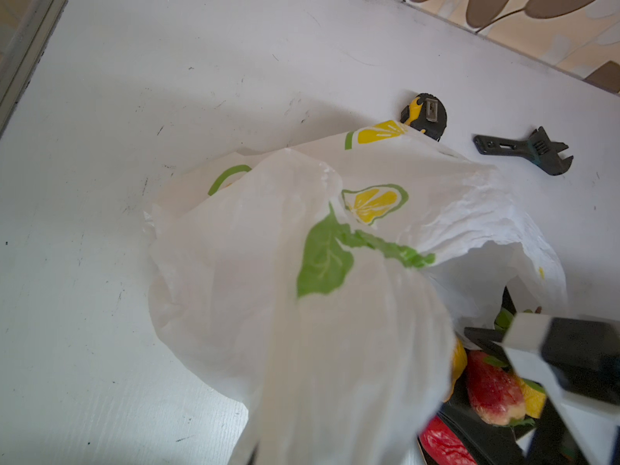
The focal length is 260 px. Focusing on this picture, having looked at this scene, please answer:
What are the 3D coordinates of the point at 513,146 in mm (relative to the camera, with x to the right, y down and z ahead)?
(339, -134, 448)

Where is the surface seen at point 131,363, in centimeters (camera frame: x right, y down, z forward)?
(-17.9, 12.3, 25.2)

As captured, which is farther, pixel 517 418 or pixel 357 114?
pixel 357 114

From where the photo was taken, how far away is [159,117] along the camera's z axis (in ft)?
1.015

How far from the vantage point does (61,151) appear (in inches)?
10.78

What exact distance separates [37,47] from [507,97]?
0.706 meters

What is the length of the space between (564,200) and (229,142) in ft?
1.830

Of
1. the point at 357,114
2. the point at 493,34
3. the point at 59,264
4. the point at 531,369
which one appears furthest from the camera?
the point at 493,34

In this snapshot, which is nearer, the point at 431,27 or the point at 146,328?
the point at 146,328

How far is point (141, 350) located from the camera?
256 millimetres

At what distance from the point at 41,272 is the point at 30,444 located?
0.143 m

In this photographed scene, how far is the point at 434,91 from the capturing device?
43.9 centimetres

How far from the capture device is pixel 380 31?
436mm

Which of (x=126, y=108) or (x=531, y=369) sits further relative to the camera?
(x=126, y=108)

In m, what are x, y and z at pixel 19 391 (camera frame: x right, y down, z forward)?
(-0.266, 0.136, 0.225)

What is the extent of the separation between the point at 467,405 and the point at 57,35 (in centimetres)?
65.1

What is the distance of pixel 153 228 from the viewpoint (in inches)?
11.13

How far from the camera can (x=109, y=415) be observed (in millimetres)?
239

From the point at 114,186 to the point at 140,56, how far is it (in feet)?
0.544

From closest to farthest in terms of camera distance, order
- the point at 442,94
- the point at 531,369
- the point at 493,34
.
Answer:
the point at 531,369
the point at 442,94
the point at 493,34

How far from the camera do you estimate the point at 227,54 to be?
1.156ft

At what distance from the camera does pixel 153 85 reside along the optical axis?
316 mm

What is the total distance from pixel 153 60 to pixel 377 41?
1.116ft
